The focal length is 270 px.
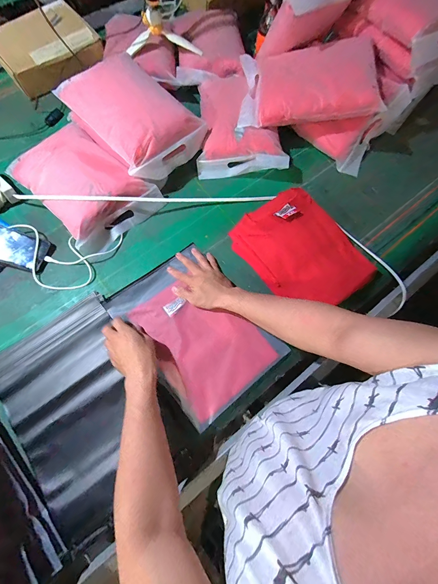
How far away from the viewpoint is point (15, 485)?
18.42 inches

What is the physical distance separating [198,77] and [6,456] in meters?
1.005

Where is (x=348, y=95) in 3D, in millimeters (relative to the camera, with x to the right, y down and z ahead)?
(302, -457, 624)

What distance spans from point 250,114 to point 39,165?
52.6cm

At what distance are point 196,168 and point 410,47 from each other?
581 millimetres

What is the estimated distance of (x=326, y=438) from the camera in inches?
12.94

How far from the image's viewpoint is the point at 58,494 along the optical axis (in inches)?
18.98

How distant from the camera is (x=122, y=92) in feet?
1.925

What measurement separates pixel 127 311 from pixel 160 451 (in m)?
0.298

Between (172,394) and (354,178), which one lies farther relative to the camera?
(354,178)

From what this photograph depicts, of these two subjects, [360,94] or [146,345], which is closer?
[146,345]

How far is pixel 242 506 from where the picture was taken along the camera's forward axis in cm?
29.5

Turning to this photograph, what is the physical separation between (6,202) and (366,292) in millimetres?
893

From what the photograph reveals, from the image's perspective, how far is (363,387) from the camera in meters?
0.331

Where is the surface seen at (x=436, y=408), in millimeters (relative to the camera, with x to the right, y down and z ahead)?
(185, 99, 228)

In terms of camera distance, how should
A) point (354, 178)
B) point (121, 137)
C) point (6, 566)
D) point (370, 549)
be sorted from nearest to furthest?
point (370, 549) < point (6, 566) < point (121, 137) < point (354, 178)

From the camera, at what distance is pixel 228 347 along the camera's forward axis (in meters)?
0.575

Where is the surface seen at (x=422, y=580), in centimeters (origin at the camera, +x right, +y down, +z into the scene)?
(11.7, 16.5, 15.3)

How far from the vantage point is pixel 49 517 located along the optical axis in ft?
1.552

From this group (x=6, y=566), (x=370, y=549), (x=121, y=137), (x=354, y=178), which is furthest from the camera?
(x=354, y=178)

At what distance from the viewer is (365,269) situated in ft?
2.058

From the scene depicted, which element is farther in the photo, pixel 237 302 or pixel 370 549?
pixel 237 302

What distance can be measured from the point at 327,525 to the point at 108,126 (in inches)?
30.43
